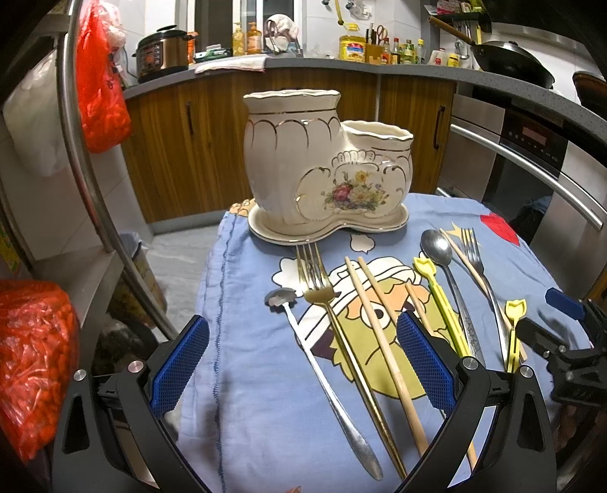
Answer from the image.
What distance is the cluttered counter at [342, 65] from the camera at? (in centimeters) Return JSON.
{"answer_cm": 74.4}

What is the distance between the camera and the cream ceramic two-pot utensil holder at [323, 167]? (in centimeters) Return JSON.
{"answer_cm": 18.1}

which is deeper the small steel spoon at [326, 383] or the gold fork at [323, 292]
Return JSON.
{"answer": "gold fork"}

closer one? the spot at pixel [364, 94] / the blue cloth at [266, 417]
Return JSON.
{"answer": "blue cloth at [266, 417]"}

